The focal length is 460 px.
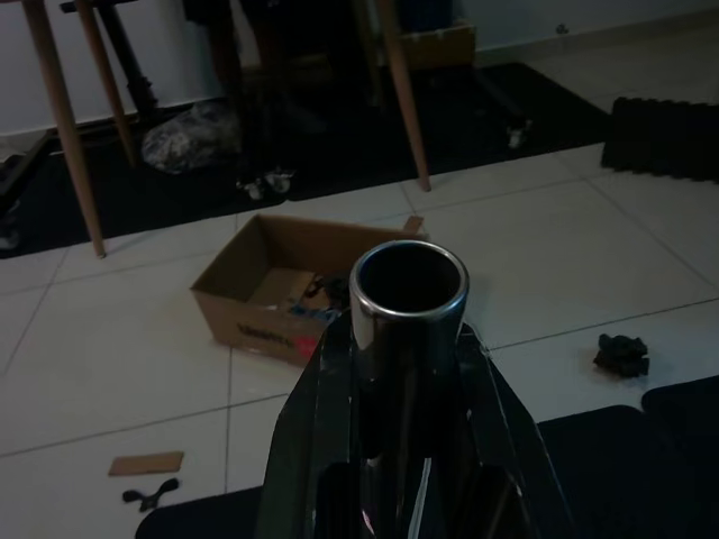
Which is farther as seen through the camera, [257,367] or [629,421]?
[257,367]

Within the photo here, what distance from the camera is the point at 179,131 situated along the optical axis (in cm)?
168.7

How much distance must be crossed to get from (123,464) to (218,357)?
0.270 metres

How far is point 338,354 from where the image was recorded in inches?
3.24

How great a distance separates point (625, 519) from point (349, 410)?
2.701 feet

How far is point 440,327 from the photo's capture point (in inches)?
2.60

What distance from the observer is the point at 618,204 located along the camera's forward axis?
1272 mm

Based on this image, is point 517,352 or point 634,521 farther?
point 517,352

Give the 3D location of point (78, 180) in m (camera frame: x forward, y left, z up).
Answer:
(1.238, 0.777, 0.244)

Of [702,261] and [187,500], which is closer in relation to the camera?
[187,500]

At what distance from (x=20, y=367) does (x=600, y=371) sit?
1.278 meters

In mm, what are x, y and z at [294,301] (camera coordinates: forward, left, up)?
(1109, 164, -78)

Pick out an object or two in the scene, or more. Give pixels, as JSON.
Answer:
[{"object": "metal tube handle", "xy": [407, 293]}]

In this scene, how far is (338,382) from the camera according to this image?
0.251 ft

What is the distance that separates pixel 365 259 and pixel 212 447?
0.900m

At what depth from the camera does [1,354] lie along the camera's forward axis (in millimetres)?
1106

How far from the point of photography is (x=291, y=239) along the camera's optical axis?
1128mm

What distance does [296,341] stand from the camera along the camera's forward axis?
910 mm
